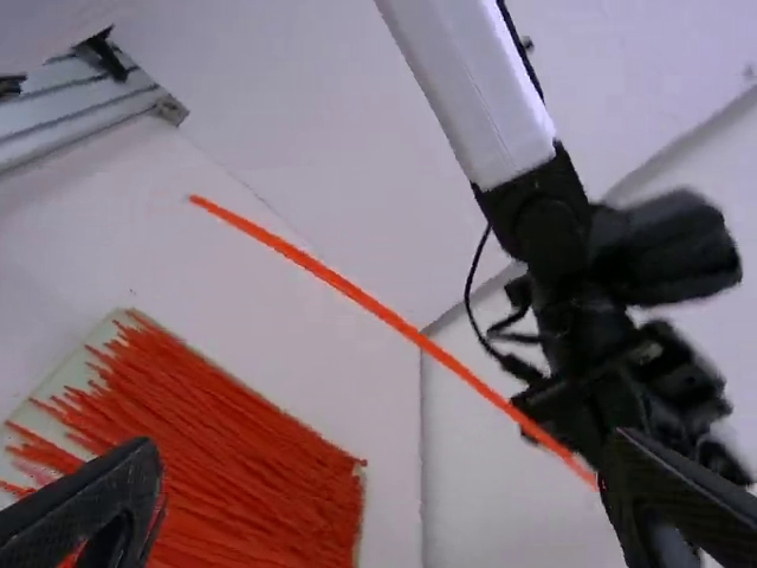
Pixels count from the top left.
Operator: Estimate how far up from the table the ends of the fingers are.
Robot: The drop is 14.3 inches.
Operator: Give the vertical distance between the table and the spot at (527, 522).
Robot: Its height is 5.8 inches.
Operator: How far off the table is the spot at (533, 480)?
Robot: It's 6.6 inches up.
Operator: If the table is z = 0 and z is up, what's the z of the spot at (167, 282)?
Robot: Its height is 0.0 inches.
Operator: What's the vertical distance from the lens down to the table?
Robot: It's 16.6 inches up.
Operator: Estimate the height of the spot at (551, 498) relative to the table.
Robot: It's 7.3 inches up.
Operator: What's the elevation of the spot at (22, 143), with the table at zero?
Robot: It's 1.2 inches up.
